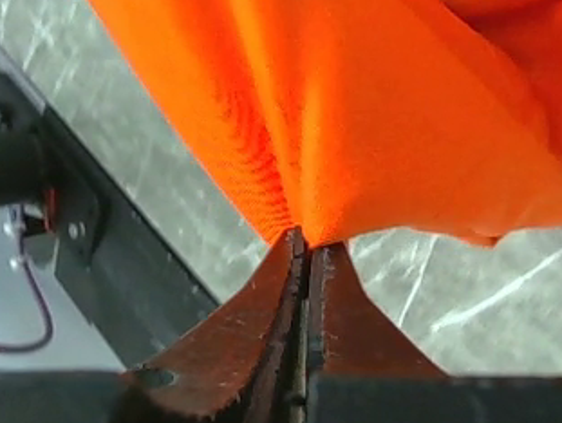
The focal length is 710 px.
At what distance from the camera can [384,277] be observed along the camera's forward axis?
356 mm

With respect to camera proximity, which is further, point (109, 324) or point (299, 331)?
point (109, 324)

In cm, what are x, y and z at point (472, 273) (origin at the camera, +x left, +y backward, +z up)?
(-8.6, -31.6, -2.8)

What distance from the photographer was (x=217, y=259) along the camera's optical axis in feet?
1.50

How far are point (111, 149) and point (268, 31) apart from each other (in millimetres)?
389

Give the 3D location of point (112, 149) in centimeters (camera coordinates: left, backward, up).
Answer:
(12.2, -52.7, 4.6)

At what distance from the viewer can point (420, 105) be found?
0.538 feet

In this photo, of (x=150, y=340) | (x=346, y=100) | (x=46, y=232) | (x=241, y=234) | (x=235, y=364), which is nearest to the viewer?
(x=235, y=364)

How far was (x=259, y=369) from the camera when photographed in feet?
0.26

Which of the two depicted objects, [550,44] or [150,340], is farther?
[150,340]

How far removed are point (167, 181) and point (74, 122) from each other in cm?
12.5

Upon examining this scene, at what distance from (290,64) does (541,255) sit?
0.18m

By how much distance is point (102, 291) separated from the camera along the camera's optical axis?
0.57 m

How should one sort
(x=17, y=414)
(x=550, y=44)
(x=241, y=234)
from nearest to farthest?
(x=17, y=414) → (x=550, y=44) → (x=241, y=234)

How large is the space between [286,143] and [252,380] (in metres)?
0.08

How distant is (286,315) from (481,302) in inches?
9.30

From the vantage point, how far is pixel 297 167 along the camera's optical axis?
150mm

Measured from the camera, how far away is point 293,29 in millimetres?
161

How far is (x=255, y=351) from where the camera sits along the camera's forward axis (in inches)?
3.35

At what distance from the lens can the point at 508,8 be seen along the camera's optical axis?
25.7 cm

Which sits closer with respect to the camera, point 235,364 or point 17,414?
point 17,414

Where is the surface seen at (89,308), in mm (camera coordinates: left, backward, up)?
(153, -592, -77)

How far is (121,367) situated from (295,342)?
503mm
